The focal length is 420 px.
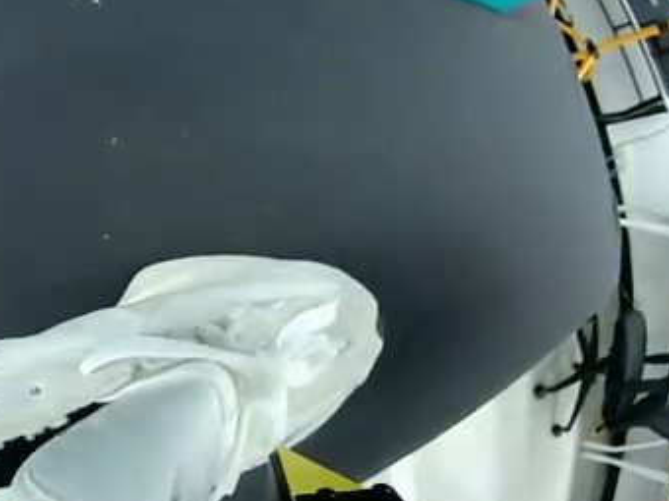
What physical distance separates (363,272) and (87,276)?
168 millimetres

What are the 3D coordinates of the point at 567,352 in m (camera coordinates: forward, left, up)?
(1.929, -1.277, -0.477)

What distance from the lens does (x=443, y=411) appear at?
31.1 cm

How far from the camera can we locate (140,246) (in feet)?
0.65

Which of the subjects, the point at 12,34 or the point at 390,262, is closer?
the point at 12,34

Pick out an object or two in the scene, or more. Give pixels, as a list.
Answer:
- tongue [136, 468]

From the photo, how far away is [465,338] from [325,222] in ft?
0.52

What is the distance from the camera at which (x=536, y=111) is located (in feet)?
1.45

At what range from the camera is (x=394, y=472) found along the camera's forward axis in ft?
4.08

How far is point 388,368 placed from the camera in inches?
11.01

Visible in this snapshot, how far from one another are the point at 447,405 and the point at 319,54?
28.1 centimetres

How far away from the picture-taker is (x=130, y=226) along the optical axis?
7.73 inches

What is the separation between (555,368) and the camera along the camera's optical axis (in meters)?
1.85

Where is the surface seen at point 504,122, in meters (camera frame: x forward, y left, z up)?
(0.394, -0.181, 0.133)

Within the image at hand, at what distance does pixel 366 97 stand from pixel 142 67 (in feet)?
0.51

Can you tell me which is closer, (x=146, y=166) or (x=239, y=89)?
(x=146, y=166)

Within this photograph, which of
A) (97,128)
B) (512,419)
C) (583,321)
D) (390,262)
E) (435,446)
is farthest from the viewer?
(512,419)

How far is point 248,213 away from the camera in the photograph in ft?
0.77
